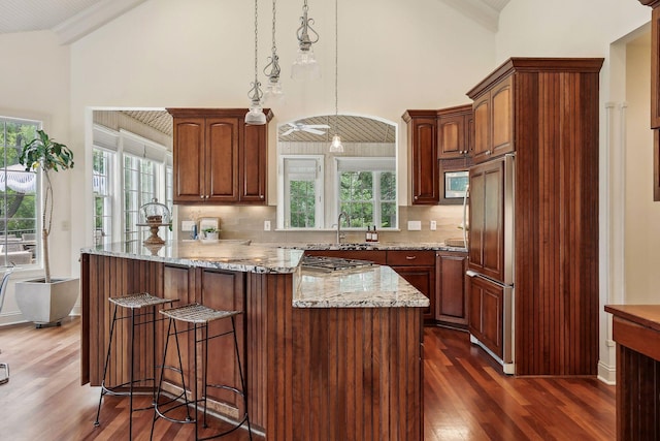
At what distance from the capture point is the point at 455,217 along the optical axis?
5547 mm

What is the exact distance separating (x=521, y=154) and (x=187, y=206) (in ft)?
12.5

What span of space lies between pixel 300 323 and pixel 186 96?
14.0 ft

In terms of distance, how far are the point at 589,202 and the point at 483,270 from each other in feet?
3.26

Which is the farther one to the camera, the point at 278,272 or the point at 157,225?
the point at 157,225

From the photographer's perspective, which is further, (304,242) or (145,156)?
(145,156)

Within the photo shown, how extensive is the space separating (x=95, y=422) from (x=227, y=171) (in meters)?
3.06

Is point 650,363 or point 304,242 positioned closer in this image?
point 650,363

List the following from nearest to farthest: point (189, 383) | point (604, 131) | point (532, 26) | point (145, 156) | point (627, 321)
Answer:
point (627, 321) < point (189, 383) < point (604, 131) < point (532, 26) < point (145, 156)

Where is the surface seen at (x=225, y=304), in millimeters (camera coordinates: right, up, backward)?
(-621, -496, -2635)

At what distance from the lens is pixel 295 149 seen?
9461mm

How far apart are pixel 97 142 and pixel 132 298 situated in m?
4.26

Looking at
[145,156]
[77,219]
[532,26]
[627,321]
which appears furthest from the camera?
[145,156]

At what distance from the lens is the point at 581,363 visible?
3414mm

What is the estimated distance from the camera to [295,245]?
5.18m

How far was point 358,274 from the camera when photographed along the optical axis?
275cm

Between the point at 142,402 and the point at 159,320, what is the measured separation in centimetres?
56

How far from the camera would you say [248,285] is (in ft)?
8.26

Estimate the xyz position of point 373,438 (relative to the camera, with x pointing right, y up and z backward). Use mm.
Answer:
(210, -1041, -2123)

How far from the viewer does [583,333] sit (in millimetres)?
3412

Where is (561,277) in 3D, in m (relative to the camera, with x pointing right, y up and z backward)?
(1.79, -0.44, -3.43)

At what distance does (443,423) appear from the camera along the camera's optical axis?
2.65m

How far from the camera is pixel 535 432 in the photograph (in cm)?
255
